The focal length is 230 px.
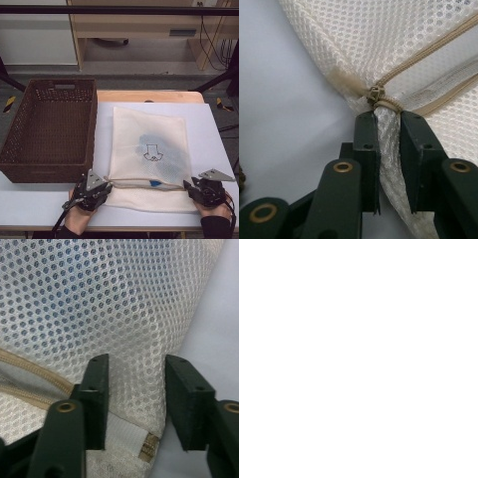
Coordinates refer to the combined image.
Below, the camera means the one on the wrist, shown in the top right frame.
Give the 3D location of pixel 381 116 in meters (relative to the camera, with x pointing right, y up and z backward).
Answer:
(0.011, 0.001, -0.104)

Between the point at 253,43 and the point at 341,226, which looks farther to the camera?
the point at 253,43

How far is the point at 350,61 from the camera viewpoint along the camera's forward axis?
13.0 cm

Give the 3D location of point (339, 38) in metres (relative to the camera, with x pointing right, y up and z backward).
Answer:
(-0.011, 0.049, -0.140)

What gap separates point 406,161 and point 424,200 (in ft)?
0.053

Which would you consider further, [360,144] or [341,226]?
[360,144]

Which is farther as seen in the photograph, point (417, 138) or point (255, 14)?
point (255, 14)

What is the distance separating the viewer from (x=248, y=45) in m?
0.144

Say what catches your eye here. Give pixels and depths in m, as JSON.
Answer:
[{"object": "zipper slider", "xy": [376, 91], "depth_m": 0.108}]

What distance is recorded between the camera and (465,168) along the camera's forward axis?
6.9 centimetres

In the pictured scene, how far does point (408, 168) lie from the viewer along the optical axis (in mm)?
87

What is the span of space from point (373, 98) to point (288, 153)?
0.059 m

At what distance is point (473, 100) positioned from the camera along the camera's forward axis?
15.1 cm

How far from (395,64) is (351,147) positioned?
0.186ft

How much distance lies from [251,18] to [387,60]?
10.4 centimetres

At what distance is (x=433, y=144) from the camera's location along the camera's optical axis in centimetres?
7.8

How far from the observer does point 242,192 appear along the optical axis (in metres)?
0.120

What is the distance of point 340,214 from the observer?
54 mm
